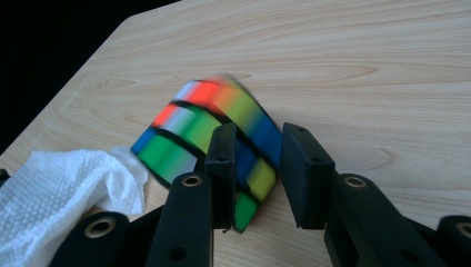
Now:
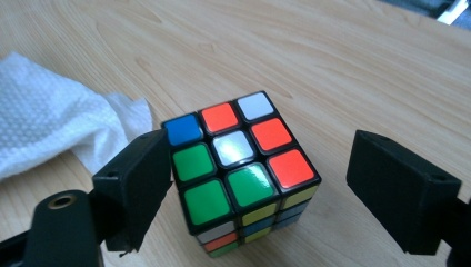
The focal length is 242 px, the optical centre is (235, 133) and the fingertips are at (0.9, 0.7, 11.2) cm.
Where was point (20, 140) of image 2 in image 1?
[53, 209]
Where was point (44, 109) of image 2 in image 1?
[63, 179]
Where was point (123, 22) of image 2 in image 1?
[109, 98]
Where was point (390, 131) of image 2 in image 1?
[341, 53]
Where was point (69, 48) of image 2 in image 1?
[79, 138]
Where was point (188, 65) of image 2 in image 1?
[163, 99]
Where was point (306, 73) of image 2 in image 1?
[254, 52]
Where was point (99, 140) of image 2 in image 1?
[109, 182]
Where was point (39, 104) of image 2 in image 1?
[58, 177]
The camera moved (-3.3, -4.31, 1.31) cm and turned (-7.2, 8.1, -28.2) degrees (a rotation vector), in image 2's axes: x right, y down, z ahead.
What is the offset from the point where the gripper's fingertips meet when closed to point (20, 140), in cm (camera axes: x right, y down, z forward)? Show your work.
In image 1: (53, 209)
Lens distortion: small
Without the rotation = (53, 209) rotated by (7.2, -8.1, 28.2) degrees = (-14, 71)
Shift in y = 71 - 140 = -69 px
Pixels from centre = 71 - 133 = -62 px
Depth = (focal length * move down - pixels from centre * move ahead) / shift = (242 * (-4.31) - (-62) * 1.31) / (-69) = (-1043.02 - (-81.22)) / (-69) = -961.8 / (-69) = 13.9 cm
Right of the camera = (x - centre x) * depth / focal length = (20 - 235) * 13.9 / 242 = -12.3 cm
Down from the camera = (y - centre y) * depth / focal length = (140 - 133) * 13.9 / 242 = 0.4 cm
Offset = (right, down, depth) - fingertips = (-12.3, 0.4, 13.9) - (0.9, 0.7, 11.2) = (-13.2, -0.3, 2.7) cm
Between the fingers? no
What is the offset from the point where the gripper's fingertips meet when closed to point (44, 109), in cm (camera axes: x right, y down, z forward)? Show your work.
In image 1: (63, 179)
Lens distortion: small
Without the rotation = (63, 179) rotated by (7.2, -8.1, 28.2) degrees = (11, 46)
Shift in y = 46 - 109 = -63 px
Pixels from centre = 46 - 133 = -87 px
Depth = (focal length * move down - pixels from centre * move ahead) / shift = (242 * (-4.31) - (-87) * 1.31) / (-63) = (-1043.02 - (-113.97)) / (-63) = -929.05 / (-63) = 14.7 cm
Right of the camera = (x - centre x) * depth / focal length = (44 - 235) * 14.7 / 242 = -11.6 cm
Down from the camera = (y - centre y) * depth / focal length = (109 - 133) * 14.7 / 242 = -1.5 cm
Offset = (right, down, depth) - fingertips = (-11.6, -1.5, 14.7) - (0.9, 0.7, 11.2) = (-12.5, -2.2, 3.5) cm
Between the fingers? no
